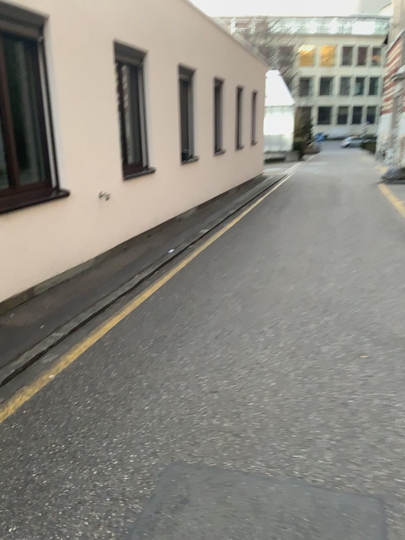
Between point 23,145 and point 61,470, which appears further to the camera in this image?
point 23,145

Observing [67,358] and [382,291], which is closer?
[67,358]

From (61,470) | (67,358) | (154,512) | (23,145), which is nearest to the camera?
(154,512)

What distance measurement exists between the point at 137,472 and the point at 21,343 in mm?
1850

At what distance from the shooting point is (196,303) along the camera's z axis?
14.7 ft

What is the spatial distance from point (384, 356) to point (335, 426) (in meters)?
1.00

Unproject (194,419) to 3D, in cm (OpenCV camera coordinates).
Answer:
(-4, 91, 261)

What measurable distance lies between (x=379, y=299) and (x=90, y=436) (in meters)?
3.10

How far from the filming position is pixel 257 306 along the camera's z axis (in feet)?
14.3

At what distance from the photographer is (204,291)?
482 centimetres

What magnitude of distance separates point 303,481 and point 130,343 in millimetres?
1912

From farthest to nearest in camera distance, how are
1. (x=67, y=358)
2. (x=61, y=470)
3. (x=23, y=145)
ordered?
(x=23, y=145)
(x=67, y=358)
(x=61, y=470)

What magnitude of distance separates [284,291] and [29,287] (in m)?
2.60

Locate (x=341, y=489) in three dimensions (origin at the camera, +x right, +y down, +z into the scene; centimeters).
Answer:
(64, 103, 206)

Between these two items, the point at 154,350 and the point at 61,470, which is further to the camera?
the point at 154,350

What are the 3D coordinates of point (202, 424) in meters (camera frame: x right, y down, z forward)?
(0.00, 0.92, 2.57)

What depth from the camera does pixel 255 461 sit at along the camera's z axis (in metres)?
2.24

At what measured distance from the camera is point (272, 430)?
249 cm

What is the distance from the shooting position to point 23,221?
4297mm

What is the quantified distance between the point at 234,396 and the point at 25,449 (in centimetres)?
124

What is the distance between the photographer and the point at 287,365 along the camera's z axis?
322cm

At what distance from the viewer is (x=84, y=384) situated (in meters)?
3.05

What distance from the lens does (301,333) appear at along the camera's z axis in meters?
3.73
